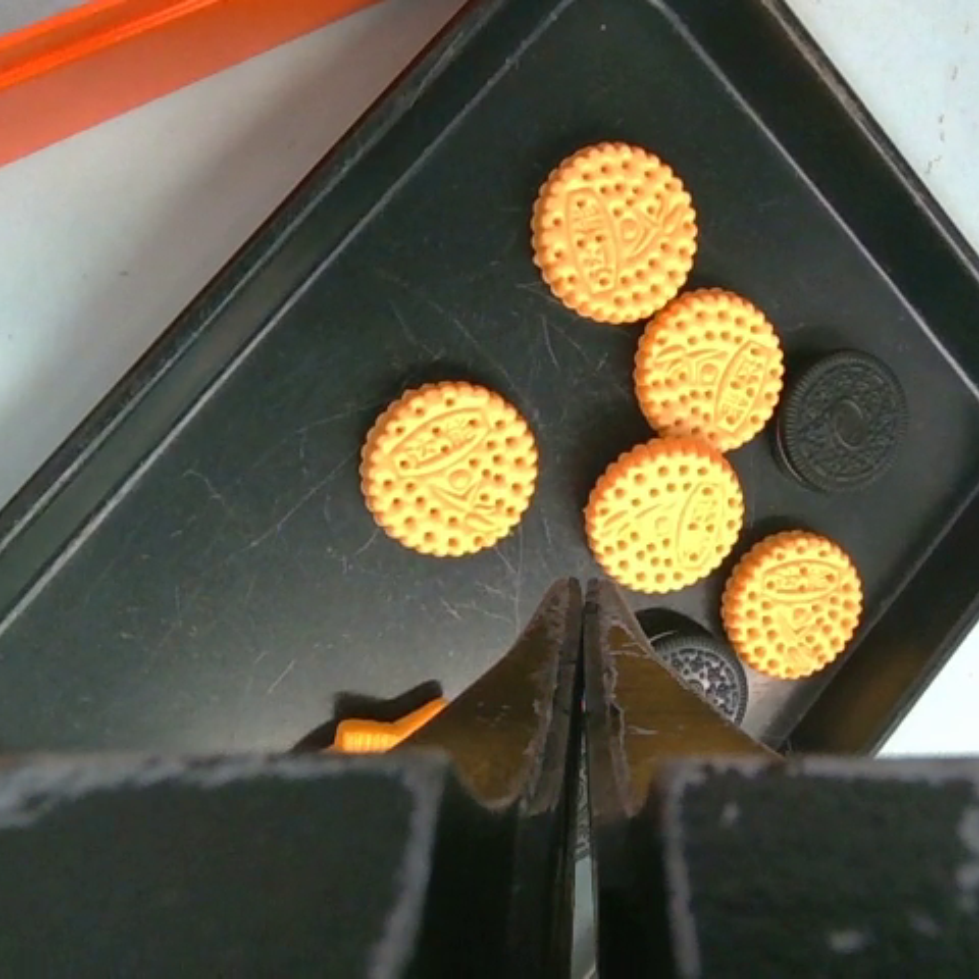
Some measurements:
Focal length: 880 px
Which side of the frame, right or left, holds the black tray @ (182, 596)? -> left
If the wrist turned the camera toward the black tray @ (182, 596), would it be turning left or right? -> left
